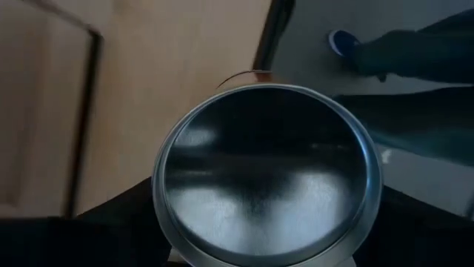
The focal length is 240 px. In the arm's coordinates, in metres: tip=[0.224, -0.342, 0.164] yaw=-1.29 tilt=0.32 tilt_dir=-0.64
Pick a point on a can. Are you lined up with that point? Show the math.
Can: at (267, 174)
Spot straight below the gripper: (260, 177)
Gap right in the picture ≈ -0.007 m, after correcting for the viewing angle (in raw pixels, the point is right of the landing spot)
Gap up in the picture ≈ 0.011 m
Picture right, in the arm's axes = (cos(yaw), sin(yaw)) = (cos(-1.29), sin(-1.29)) = (0.277, -0.961)
Picture up, in the arm's axes = (-sin(yaw), cos(yaw)) = (0.961, 0.277)
Move = gap right × picture right + gap up × picture up = -0.007 × (0.277, -0.961) + 0.011 × (0.961, 0.277) = (0.009, 0.010) m
Goal = tip + move = (0.224, -0.342) + (0.009, 0.010) = (0.233, -0.332) m
Length of the move = √(0.009² + 0.010²) = 0.013 m
Lined up (within 0.02 m)? 0.013 < 0.02, so yes
